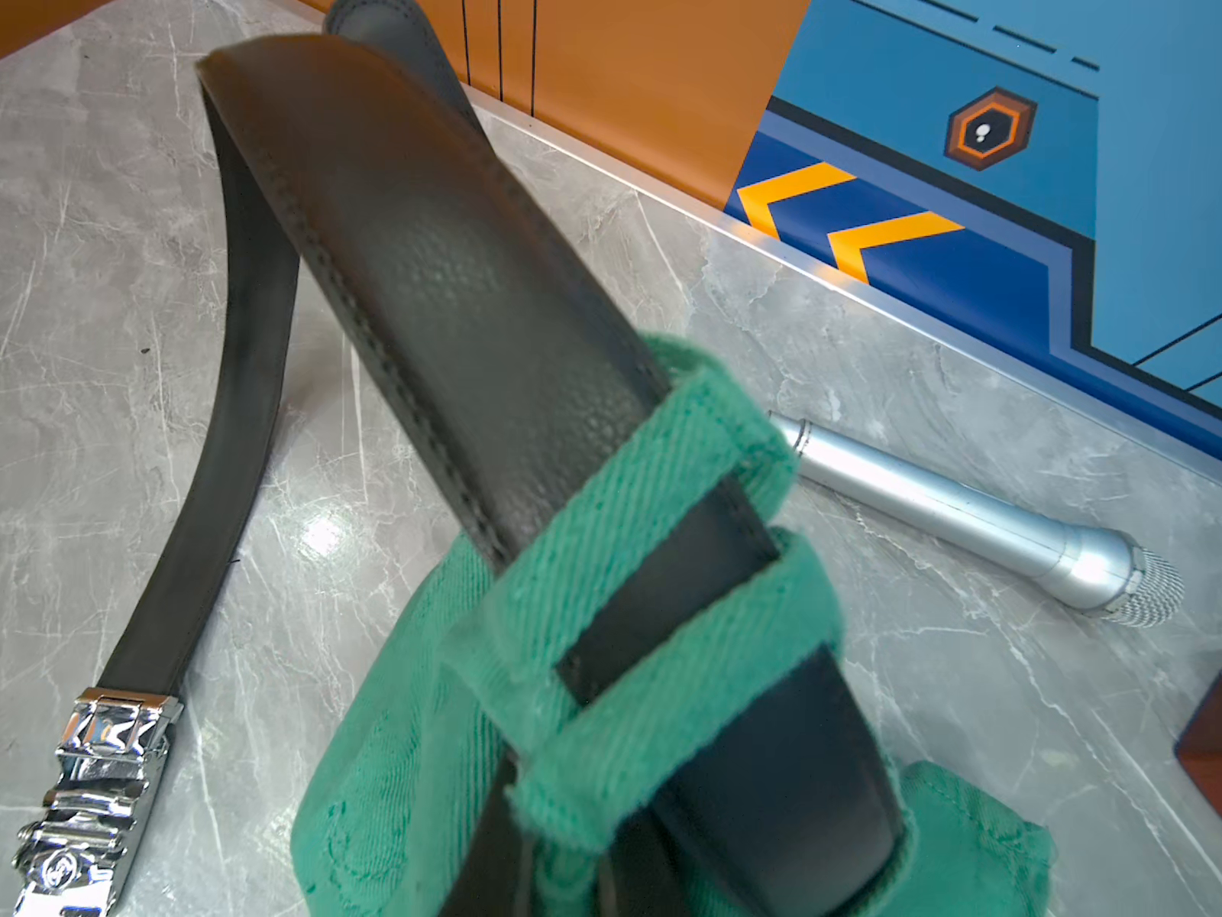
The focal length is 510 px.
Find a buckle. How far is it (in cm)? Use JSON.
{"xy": [73, 857], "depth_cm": 22.4}
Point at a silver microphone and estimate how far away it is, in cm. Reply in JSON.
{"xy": [1092, 568], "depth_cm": 28.5}
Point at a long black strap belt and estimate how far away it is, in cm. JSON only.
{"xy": [516, 377], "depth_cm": 7.0}
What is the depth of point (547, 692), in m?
0.07
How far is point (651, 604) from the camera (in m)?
0.07
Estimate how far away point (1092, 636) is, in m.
0.31
